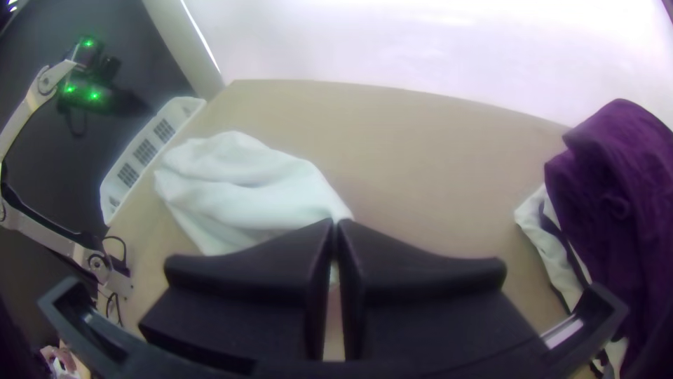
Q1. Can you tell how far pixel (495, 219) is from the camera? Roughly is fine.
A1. roughly 0.26 m

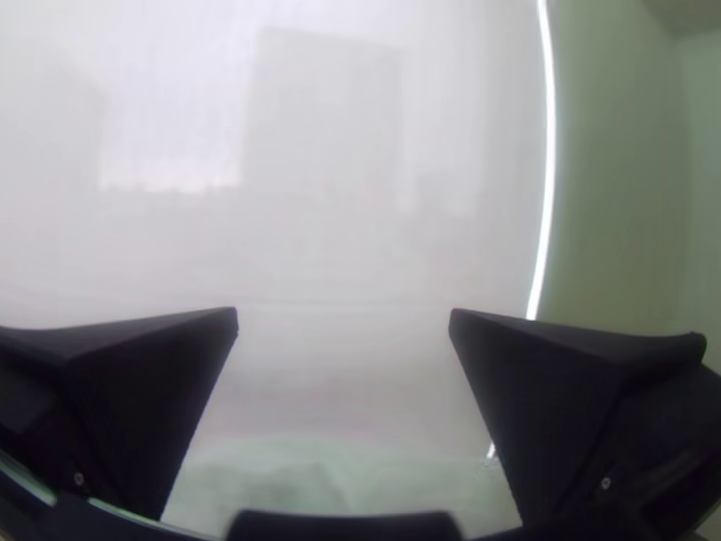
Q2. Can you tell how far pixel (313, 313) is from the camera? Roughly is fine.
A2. roughly 0.52 m

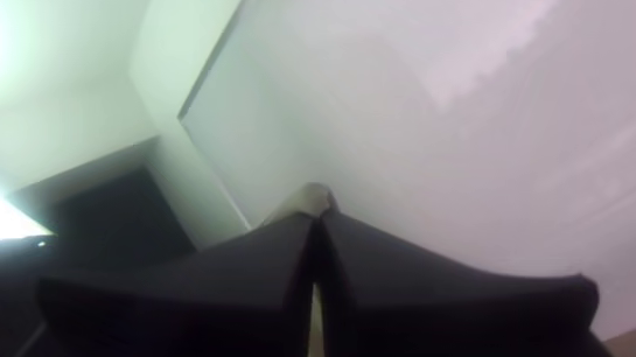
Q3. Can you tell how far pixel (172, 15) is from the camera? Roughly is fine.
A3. roughly 1.19 m

